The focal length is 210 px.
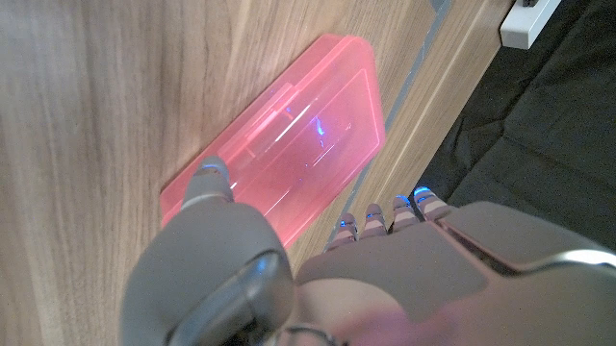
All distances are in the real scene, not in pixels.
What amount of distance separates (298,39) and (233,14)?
0.055 metres

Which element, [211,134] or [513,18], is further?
[513,18]

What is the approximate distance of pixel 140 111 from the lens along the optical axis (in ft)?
0.463

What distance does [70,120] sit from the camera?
0.124m

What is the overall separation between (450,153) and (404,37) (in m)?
0.420

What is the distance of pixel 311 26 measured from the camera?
18.0 cm

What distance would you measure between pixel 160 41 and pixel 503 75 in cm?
66.2

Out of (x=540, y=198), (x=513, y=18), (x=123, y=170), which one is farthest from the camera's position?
(x=540, y=198)

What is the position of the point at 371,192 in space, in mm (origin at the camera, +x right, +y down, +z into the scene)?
(121, 16, 416)

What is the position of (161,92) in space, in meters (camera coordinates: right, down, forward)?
(-0.099, -0.056, 0.143)

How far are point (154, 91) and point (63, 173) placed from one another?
0.239 ft

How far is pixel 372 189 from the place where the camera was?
414 mm

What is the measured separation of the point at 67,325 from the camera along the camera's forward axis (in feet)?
0.611

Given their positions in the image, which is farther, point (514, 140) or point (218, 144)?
point (514, 140)

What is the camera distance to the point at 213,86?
0.160 m

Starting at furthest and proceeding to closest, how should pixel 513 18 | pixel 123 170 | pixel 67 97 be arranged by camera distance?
1. pixel 513 18
2. pixel 123 170
3. pixel 67 97

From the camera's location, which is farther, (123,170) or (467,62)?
(467,62)

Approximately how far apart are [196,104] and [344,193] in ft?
0.823

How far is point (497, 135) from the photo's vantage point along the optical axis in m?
0.506

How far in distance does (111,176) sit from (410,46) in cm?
33.0

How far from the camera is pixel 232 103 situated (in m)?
0.173

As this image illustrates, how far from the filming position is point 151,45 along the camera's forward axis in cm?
12.9

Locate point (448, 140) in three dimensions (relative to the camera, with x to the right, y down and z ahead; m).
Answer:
(0.371, -0.105, 0.569)
